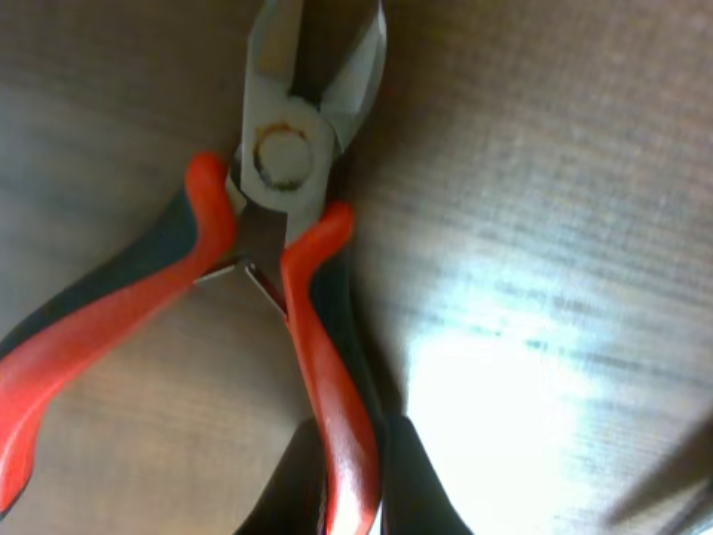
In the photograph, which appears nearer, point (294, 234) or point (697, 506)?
point (294, 234)

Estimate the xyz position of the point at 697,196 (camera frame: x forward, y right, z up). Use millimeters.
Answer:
(77, 54, 11)

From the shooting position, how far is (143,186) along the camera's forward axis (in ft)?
0.25

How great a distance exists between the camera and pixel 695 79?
2.70 inches

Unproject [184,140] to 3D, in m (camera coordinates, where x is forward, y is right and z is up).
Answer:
(0.073, -0.026, 0.020)

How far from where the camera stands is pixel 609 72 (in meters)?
0.07

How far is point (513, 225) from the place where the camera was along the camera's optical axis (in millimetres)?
79

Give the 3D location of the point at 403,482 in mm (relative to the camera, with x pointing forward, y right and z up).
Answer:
(67, 6, -30)

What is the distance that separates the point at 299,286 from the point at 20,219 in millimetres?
49

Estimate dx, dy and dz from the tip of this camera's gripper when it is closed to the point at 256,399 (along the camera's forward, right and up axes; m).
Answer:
(0.003, -0.018, 0.008)

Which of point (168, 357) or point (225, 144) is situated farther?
point (168, 357)

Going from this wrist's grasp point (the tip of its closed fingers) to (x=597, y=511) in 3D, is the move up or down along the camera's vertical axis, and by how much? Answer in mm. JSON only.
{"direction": "down", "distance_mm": 22}

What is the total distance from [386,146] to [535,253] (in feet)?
0.10

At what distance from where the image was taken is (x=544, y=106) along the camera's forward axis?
0.07 metres

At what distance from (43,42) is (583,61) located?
0.08 meters

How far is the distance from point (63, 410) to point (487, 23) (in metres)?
0.11

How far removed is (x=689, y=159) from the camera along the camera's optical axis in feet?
0.24

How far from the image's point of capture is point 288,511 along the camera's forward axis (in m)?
0.06

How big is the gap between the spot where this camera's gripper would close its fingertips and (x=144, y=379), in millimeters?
42

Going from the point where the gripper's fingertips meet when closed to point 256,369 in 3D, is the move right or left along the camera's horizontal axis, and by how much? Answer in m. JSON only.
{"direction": "left", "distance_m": 0.017}

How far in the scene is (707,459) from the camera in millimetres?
103

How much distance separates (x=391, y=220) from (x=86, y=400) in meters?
0.07

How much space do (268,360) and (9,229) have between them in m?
0.05

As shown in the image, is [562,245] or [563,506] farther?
[563,506]

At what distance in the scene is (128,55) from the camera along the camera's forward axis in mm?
68
